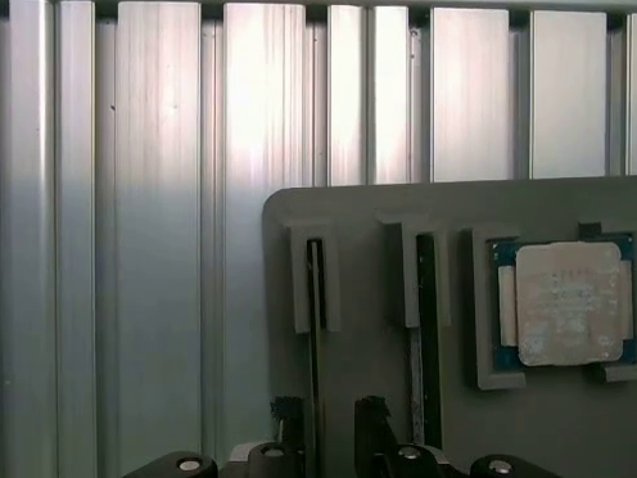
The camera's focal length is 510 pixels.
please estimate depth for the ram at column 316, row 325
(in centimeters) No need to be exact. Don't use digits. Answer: sixteen centimetres
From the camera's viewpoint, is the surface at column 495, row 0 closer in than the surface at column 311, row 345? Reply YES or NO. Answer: NO
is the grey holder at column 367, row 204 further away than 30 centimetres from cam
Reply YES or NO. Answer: NO
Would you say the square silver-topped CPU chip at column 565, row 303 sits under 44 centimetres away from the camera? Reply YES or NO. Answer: YES
